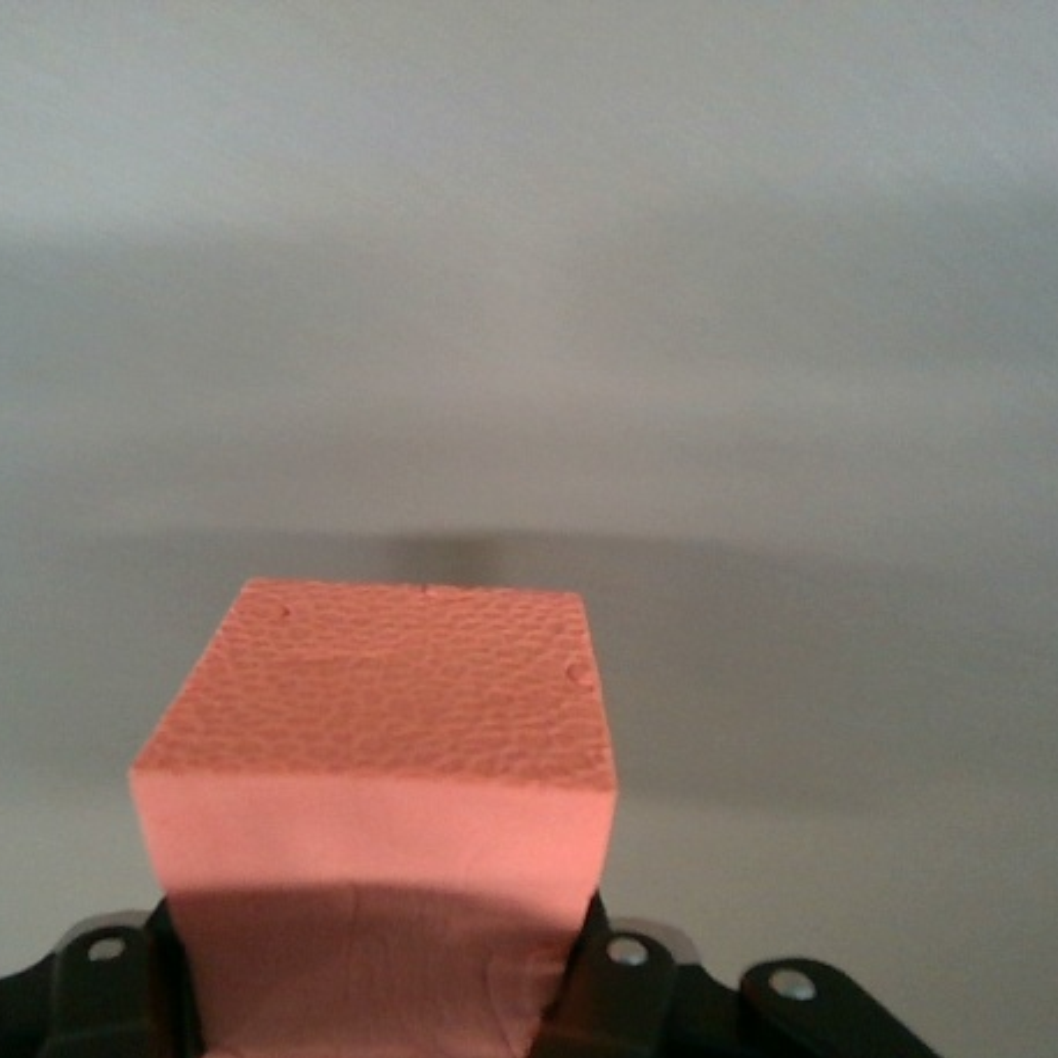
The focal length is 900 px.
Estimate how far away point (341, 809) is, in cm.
10.8
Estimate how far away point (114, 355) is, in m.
0.20
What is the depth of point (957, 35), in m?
0.15
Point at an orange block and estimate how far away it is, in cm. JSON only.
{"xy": [376, 776], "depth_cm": 10.7}
